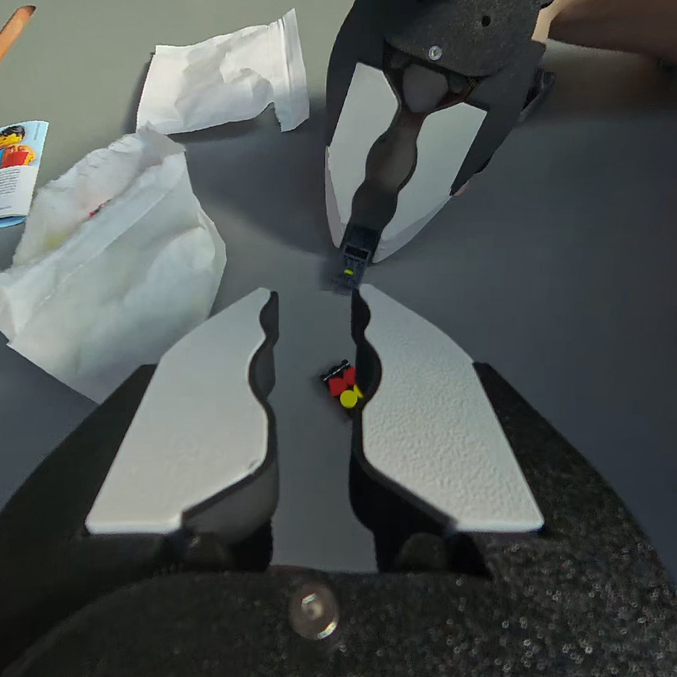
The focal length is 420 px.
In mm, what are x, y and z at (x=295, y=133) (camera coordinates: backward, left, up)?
(-309, 34, 157)

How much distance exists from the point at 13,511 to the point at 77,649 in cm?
2.8

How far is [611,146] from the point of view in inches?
11.94

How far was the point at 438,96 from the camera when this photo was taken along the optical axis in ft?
0.70

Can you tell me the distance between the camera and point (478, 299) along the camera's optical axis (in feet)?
0.78

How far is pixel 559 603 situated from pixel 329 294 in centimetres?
19.5

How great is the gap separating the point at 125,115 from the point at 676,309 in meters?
0.40

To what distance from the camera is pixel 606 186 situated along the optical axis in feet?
0.93

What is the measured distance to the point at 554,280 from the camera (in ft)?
0.81

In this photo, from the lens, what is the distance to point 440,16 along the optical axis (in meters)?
0.18

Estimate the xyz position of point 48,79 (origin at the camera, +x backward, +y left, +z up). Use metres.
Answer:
(-0.342, 0.254, 0.228)

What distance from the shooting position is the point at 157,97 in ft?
1.03

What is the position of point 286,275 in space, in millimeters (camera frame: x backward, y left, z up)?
(-245, 32, 39)

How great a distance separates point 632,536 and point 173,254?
0.620 ft

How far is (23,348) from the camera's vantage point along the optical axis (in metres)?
0.14

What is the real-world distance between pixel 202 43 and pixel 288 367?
13.04 inches

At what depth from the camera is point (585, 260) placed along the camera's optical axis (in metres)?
0.25
